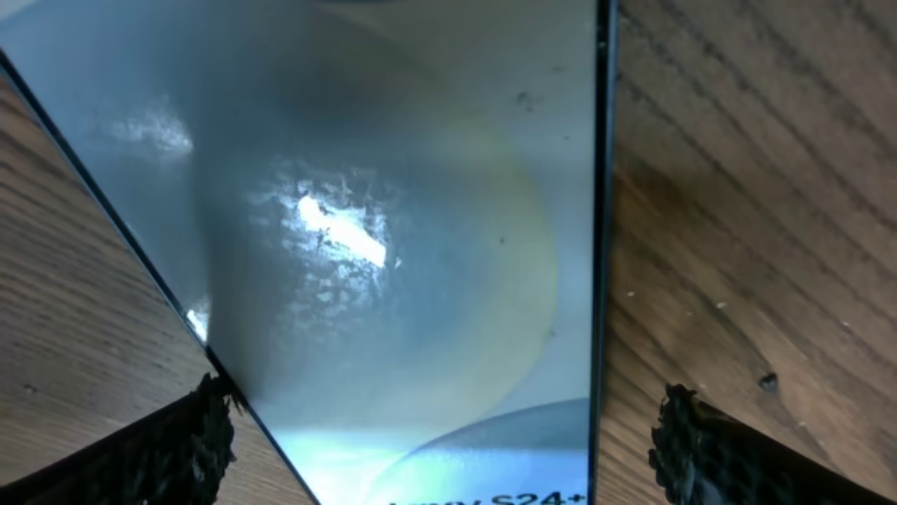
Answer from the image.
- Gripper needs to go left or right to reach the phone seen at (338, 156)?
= left
